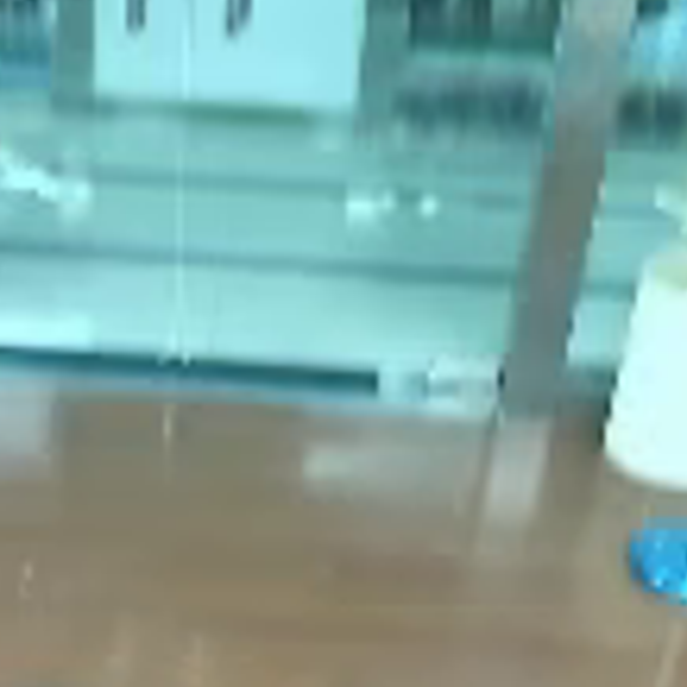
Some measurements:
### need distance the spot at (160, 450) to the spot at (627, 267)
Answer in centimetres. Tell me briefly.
Somewhere around 52 centimeters.

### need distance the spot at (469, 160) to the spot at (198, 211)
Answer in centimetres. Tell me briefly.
Somewhere around 29 centimeters.

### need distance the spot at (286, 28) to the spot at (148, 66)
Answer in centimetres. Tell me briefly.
Somewhere around 15 centimeters.

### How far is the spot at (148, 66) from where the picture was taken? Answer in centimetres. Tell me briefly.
Depth: 153 centimeters.

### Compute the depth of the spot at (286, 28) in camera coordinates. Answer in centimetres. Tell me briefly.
About 151 centimeters from the camera.

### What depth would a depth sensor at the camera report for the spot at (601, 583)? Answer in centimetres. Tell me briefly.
130 centimeters, roughly.

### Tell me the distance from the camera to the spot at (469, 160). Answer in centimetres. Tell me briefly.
Depth: 156 centimeters.

